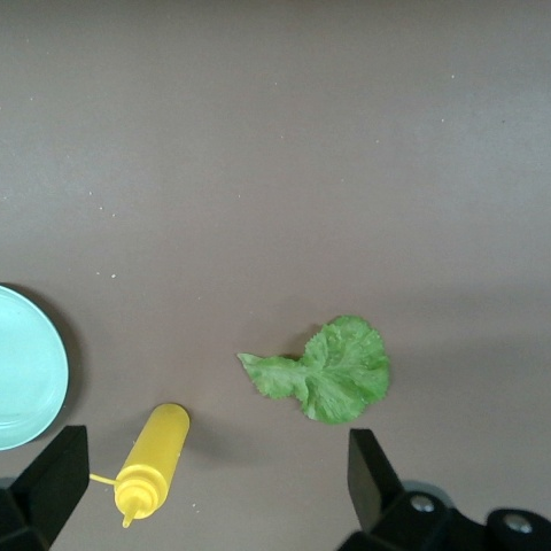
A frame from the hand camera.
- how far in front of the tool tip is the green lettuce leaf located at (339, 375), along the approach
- 33.2 centimeters.
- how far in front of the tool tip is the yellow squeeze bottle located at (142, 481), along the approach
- 20.2 centimeters.
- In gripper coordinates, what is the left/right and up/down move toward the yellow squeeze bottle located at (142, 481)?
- 8.1 centimeters left, 14.0 centimeters down.
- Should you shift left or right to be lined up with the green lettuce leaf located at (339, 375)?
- Right.
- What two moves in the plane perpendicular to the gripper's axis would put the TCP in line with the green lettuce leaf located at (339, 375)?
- 11.3 centimeters right, 9.2 centimeters down.
